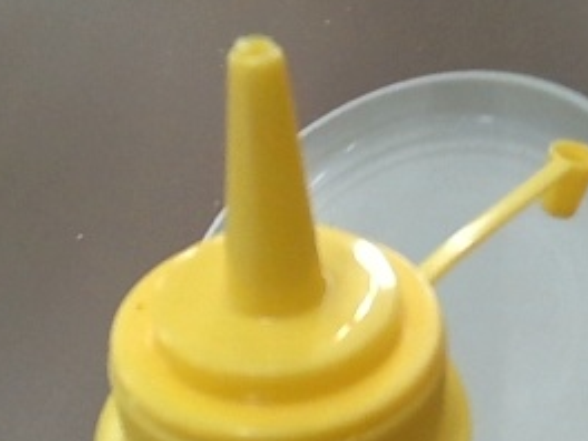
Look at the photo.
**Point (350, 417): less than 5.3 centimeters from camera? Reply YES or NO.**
NO

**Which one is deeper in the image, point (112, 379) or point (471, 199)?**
Point (471, 199)

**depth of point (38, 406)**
40.1 centimeters

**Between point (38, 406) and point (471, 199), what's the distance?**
21.9 centimeters

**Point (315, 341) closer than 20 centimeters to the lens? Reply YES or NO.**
YES

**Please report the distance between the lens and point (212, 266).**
9.9 centimeters

